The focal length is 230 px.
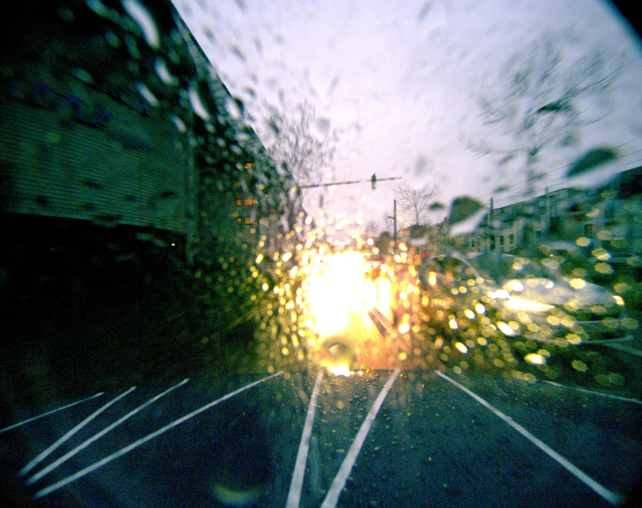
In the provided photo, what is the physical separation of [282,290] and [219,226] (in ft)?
97.6

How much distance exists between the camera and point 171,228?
1968cm

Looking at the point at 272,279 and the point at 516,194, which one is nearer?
the point at 516,194

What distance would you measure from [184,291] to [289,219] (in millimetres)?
40884

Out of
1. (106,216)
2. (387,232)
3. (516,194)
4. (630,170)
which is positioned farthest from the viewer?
(387,232)

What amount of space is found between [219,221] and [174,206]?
51.7 feet

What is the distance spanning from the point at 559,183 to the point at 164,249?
86.0ft

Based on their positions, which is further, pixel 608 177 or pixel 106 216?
pixel 106 216

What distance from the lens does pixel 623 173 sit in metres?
6.43

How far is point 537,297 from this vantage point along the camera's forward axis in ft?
13.3

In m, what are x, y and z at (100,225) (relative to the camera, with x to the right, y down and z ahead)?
(-15.44, -2.15, 15.68)

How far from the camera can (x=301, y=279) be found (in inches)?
583

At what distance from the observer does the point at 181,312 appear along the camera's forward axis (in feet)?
19.7

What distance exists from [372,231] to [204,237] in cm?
3196

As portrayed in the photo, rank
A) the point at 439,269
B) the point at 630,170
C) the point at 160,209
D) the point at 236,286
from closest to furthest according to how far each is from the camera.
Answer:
the point at 439,269 → the point at 630,170 → the point at 236,286 → the point at 160,209

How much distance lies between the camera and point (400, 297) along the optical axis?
332 inches

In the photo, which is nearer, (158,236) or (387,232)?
(158,236)

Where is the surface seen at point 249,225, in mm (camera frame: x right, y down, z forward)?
(-11284, -4766, 35138)

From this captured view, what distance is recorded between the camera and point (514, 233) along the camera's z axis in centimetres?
5056

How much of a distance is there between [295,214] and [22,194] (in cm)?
4614

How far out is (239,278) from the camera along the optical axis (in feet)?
51.3

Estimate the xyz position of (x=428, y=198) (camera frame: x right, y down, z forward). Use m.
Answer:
(10.25, -5.62, 21.73)

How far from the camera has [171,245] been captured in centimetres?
2198
